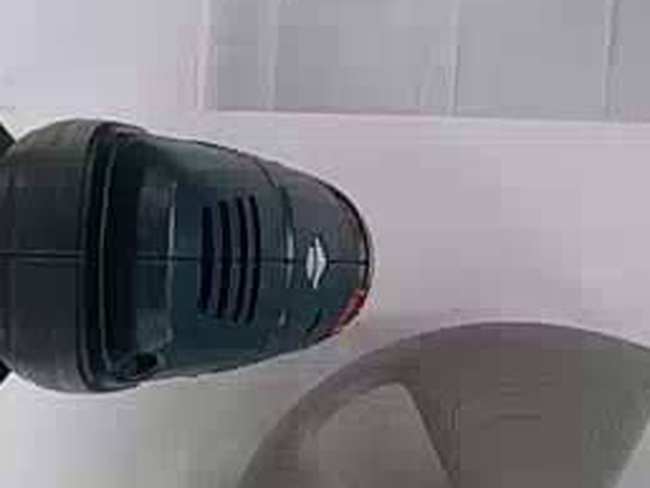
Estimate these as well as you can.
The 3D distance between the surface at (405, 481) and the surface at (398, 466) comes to 9 mm.
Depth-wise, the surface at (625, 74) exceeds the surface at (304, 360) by 568 mm.
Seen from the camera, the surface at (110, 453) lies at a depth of 316 mm.
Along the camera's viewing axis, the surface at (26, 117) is 304 mm out.
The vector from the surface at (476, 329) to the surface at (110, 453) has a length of 225 mm.
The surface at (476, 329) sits 254 mm from the camera.
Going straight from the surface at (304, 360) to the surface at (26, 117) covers 216 mm.
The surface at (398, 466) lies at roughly 295 mm from the camera.
